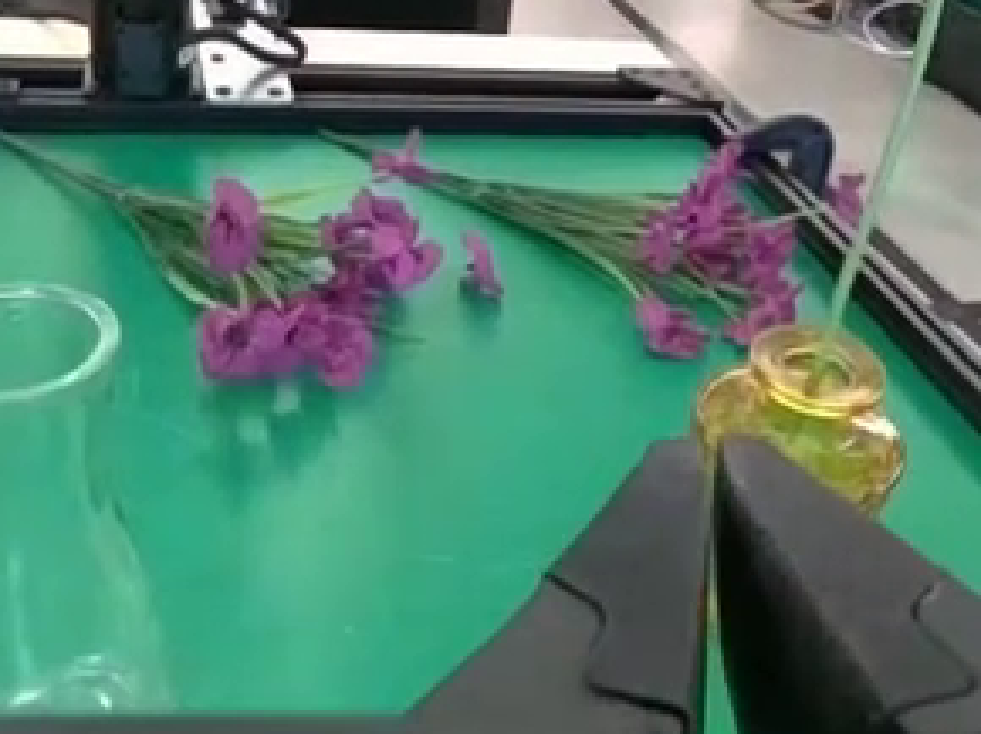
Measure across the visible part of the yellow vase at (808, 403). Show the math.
Actual span ≈ 6.2 cm
Endpoints: (723, 373), (902, 437)
Apparent span = √((902 - 723)² + (437 - 373)²) = 190 px
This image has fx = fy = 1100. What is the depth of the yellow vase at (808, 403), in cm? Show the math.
Distance = focal length × actual span / apparent span = 1100 × 6.2 / 190 = 35.9 cm
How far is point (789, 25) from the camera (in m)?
3.829
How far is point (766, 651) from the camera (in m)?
0.085
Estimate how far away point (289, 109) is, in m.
0.657
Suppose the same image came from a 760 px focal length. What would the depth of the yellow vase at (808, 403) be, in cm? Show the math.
Distance = focal length × actual span / apparent span = 760 × 6.2 / 190 = 24.8 cm
